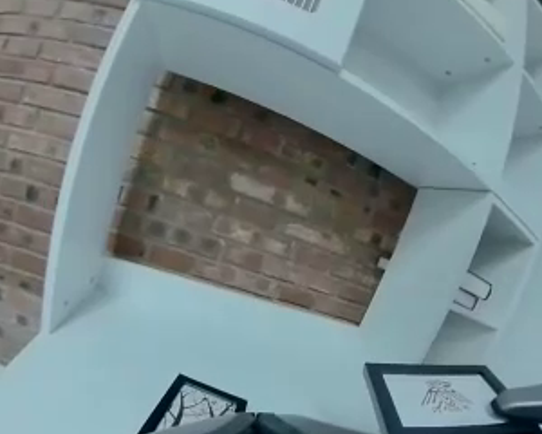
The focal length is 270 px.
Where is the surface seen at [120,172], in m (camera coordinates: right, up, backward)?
(-0.302, 0.100, -0.521)

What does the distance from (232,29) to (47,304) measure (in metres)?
0.477

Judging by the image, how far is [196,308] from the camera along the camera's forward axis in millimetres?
602

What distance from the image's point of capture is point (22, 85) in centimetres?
53.7

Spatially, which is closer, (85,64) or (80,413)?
(80,413)

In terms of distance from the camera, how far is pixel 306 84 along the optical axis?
46.2 centimetres

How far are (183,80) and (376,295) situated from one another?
748 mm

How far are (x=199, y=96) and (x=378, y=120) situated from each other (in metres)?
0.412

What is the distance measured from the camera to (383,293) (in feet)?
2.290

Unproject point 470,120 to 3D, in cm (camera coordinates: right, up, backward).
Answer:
(49.0, 25.8, -61.4)

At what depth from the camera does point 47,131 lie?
0.565 meters

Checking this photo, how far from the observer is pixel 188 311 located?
0.597 metres

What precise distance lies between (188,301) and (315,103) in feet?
1.635

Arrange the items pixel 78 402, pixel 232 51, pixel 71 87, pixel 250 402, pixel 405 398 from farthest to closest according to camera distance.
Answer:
pixel 71 87, pixel 232 51, pixel 250 402, pixel 78 402, pixel 405 398

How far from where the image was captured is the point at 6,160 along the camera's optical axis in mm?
539

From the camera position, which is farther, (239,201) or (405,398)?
(239,201)

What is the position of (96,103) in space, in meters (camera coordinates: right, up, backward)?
(-0.224, 0.159, -0.325)

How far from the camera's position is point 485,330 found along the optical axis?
0.620m

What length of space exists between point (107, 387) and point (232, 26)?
1.687 ft

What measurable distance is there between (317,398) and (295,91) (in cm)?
56.4

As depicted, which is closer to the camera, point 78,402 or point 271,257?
point 78,402

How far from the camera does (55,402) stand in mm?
212

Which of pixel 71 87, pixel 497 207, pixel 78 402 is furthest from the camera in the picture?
pixel 71 87
